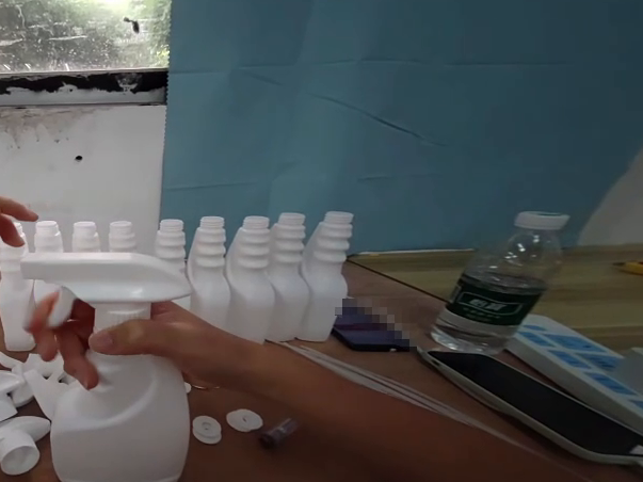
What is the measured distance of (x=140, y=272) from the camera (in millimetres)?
156

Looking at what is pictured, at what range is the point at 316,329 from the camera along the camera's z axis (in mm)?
521

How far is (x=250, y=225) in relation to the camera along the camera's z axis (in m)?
0.428

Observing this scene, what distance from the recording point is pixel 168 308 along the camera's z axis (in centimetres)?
18.7

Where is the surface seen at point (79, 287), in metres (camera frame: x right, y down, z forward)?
(-0.103, 0.031, 0.142)

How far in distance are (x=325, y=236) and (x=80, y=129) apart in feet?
1.515

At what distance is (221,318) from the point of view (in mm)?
425

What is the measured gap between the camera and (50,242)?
0.306m

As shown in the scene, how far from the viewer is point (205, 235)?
411 millimetres

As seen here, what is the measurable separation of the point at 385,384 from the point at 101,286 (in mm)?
403

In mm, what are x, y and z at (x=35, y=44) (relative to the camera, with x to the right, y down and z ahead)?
(-422, -467, 459)

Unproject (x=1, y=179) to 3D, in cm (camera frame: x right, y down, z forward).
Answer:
(-52.0, -16.7, 46.1)

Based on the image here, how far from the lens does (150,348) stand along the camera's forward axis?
0.496ft

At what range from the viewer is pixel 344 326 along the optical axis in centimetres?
59.6
